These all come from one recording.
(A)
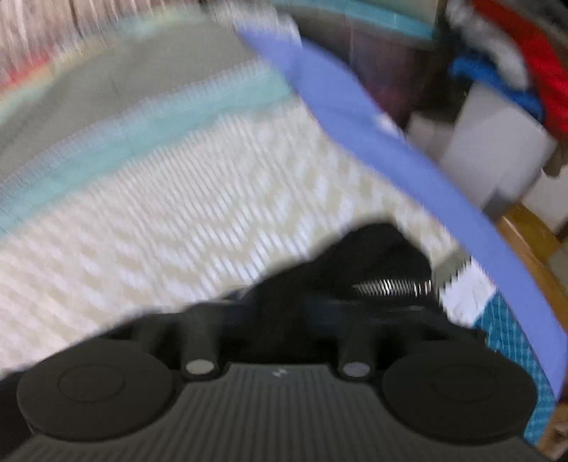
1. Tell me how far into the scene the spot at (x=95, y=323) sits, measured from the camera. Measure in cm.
16.0 cm or so.
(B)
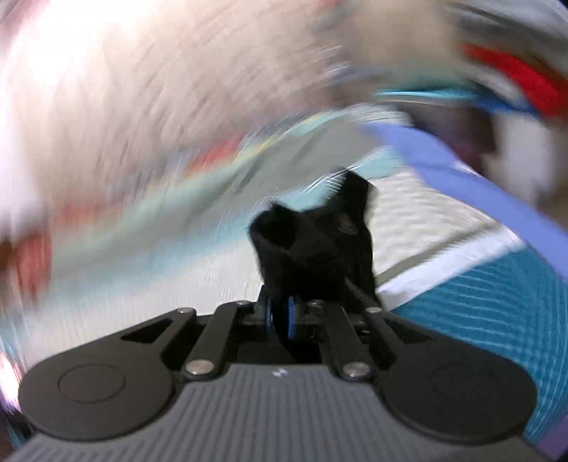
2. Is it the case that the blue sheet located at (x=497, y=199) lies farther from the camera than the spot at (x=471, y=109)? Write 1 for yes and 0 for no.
0
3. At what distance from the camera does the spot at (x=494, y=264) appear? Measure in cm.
24.8 cm.
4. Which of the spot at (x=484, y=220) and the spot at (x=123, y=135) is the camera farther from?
It's the spot at (x=123, y=135).
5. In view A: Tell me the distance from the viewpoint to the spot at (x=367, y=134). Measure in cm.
I'd say 22.2 cm.
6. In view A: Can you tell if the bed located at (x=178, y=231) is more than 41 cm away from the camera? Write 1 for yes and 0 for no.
0
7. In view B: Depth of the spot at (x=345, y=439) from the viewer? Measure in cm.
Somewhere near 3.7 cm.
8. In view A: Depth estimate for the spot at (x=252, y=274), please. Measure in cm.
18.0 cm from the camera.
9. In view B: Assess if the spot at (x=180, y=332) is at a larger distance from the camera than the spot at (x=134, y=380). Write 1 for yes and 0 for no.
1
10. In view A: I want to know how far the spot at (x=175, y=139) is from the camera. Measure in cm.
Around 21.5 cm.
